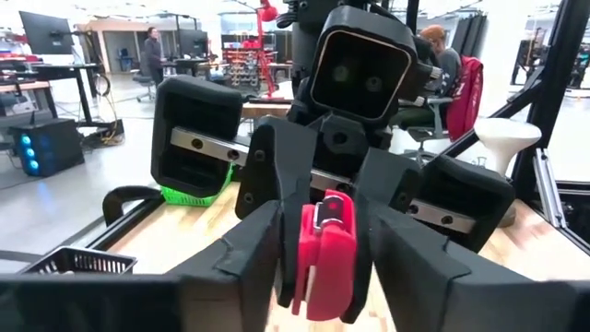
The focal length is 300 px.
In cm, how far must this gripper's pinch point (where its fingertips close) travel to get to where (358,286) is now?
2.5

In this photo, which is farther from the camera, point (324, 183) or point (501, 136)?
point (501, 136)

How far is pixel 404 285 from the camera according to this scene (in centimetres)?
7.7

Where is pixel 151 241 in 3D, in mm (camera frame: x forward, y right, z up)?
(490, -240, -119)

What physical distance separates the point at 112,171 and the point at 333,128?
11.004 feet

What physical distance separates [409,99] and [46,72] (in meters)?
4.14

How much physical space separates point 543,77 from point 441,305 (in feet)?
2.20

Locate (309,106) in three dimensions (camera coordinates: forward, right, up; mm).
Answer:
(179, 7, 37)

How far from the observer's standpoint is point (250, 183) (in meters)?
0.16

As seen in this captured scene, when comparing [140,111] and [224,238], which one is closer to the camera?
[224,238]

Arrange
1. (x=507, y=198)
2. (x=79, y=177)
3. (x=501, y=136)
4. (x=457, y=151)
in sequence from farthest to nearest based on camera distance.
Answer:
(x=79, y=177) → (x=457, y=151) → (x=501, y=136) → (x=507, y=198)

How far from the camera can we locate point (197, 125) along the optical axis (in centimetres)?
16.4

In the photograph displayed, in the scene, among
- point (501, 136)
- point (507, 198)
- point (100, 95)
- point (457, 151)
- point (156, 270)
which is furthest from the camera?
point (100, 95)

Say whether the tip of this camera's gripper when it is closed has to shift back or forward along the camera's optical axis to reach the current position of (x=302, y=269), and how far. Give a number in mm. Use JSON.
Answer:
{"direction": "back", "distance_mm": 22}

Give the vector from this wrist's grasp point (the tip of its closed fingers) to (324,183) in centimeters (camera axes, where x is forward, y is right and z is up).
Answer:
(5.6, 0.5, 1.1)

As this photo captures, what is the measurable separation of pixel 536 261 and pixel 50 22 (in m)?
4.49

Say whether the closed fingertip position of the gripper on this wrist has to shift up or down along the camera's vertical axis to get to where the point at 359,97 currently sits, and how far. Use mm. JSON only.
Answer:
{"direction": "up", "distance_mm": 60}

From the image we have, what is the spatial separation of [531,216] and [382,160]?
0.60 metres

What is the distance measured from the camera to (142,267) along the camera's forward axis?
424mm

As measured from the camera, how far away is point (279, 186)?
0.13 meters

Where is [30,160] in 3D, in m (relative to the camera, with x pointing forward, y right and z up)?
(2.710, -2.446, 0.072)

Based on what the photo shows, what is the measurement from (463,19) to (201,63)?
322.1cm

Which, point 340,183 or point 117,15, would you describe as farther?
point 117,15

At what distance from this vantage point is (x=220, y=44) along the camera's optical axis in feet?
13.43

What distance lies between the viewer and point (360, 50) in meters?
0.16

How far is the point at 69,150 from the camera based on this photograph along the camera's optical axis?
293.1 cm

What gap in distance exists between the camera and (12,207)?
7.430 ft
